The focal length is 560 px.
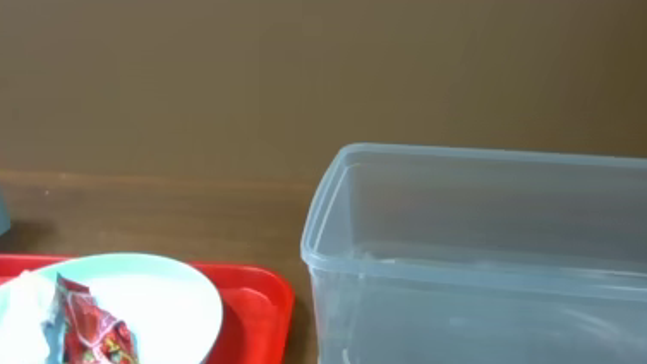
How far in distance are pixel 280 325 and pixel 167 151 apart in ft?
1.077

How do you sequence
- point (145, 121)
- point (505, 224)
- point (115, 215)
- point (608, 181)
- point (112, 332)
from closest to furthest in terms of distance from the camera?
point (112, 332)
point (608, 181)
point (505, 224)
point (115, 215)
point (145, 121)

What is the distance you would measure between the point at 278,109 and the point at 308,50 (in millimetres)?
71

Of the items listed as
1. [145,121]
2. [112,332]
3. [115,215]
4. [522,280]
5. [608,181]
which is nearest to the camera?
[522,280]

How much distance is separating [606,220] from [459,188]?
116 millimetres

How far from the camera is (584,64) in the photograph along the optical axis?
21.39 inches

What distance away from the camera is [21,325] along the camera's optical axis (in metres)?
0.392

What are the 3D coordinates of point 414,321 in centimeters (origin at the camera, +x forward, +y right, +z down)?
(30.0, 5.0, 7.6)

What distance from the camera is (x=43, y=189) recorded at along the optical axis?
24.73 inches

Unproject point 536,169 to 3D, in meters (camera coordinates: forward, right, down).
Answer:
(0.418, 0.161, -0.010)

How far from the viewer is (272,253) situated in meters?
0.497

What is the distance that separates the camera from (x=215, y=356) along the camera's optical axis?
1.227ft

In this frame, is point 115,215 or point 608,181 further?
point 115,215

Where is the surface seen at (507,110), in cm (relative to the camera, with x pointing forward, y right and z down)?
(57.2, 19.0, -7.3)

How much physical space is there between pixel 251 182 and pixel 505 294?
406 millimetres

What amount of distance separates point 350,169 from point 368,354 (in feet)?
0.512

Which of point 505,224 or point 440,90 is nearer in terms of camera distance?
point 505,224

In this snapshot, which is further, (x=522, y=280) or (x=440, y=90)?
(x=440, y=90)

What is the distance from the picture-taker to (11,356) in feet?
1.211

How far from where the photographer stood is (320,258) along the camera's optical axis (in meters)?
0.297

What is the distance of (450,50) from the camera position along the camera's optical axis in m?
0.557

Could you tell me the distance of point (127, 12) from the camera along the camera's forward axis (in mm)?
589

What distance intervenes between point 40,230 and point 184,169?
17.1cm
